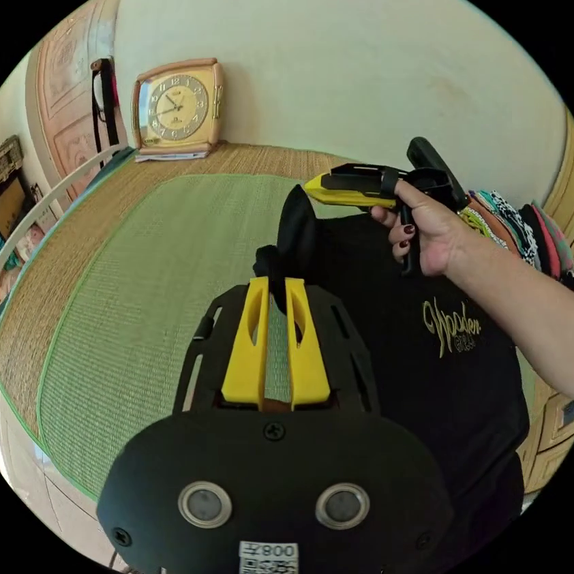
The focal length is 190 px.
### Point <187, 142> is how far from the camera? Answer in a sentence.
Relative to the camera, point <187, 142> sits at a depth of 492 millimeters.

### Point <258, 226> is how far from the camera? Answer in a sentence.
Relative to the camera, point <258, 226> sits at a depth of 334 millimeters.

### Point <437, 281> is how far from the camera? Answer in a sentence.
Relative to the camera, point <437, 281> sits at a depth of 306 millimeters.

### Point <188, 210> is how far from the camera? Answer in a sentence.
Relative to the camera, point <188, 210> sits at a depth of 340 millimeters.

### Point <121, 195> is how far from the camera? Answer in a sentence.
Relative to the camera, point <121, 195> sits at a depth of 357 millimeters.

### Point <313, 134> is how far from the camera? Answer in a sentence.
Relative to the camera, point <313, 134> sits at a depth of 554 millimeters.

